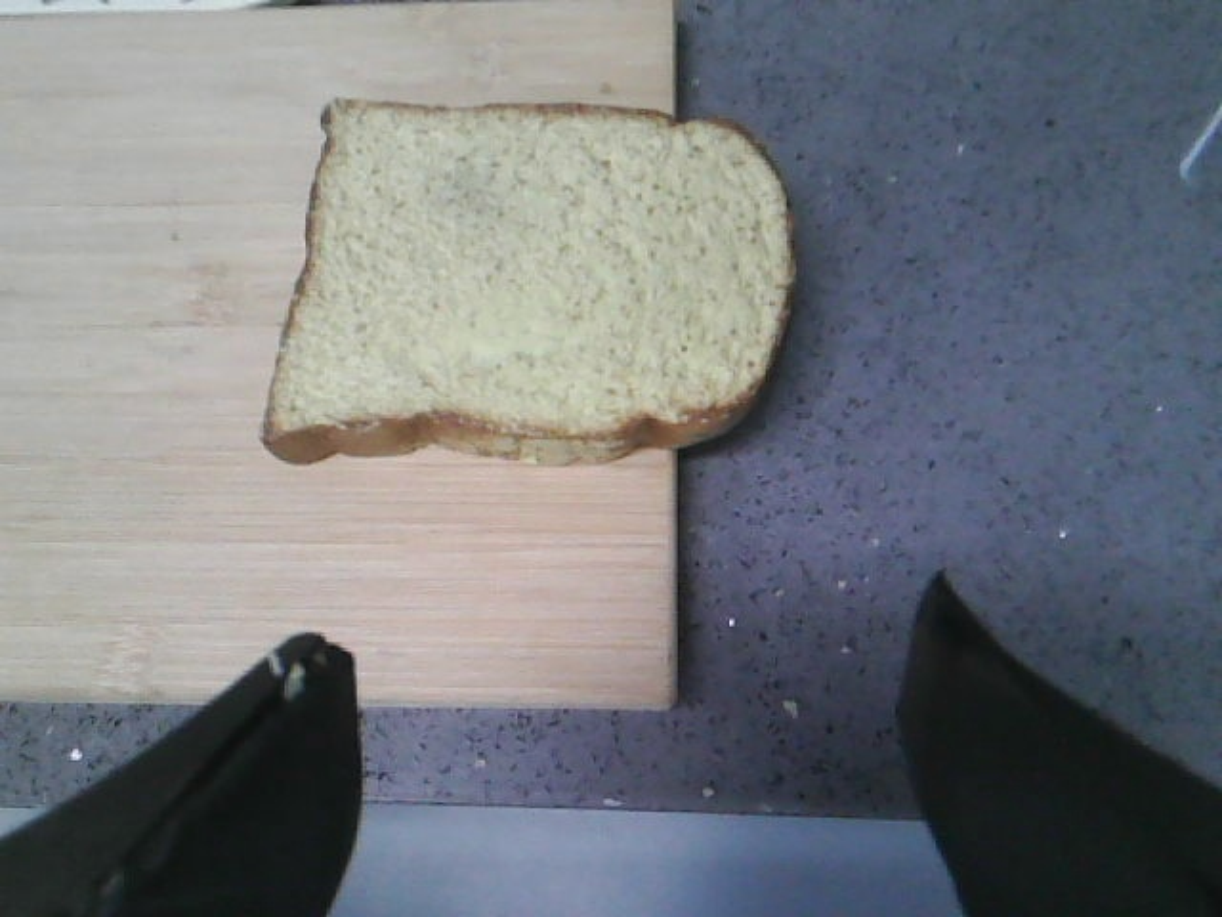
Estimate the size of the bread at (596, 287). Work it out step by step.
True size ≈ 13.9 cm
Edge pixels: (298, 280), (787, 292)
Size in the image = √((787 - 298)² + (292 - 280)²) = 489 px
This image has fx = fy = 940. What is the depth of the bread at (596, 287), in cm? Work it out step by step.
Distance = focal length · true size / size in the image = 940 · 13.9 / 489 = 26.7 cm
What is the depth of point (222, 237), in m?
0.300
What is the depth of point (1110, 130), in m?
0.309
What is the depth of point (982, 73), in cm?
32.2
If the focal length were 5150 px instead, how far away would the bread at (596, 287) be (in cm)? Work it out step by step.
Distance = focal length · true size / size in the image = 5150 · 13.9 / 489 = 146.4 cm
